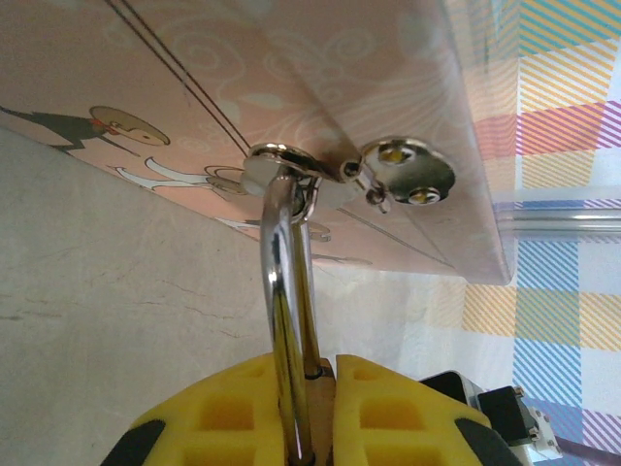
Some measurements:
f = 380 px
which one is more distant the brass padlock at pixel (326, 388) or pixel (529, 296)
Answer in a sentence. -> I think pixel (529, 296).
which one is more distant pixel (212, 348) or pixel (79, 237)
Answer in a sentence. -> I think pixel (212, 348).
which one is more distant pixel (603, 341) or pixel (146, 319)
Answer in a sentence. -> I think pixel (603, 341).
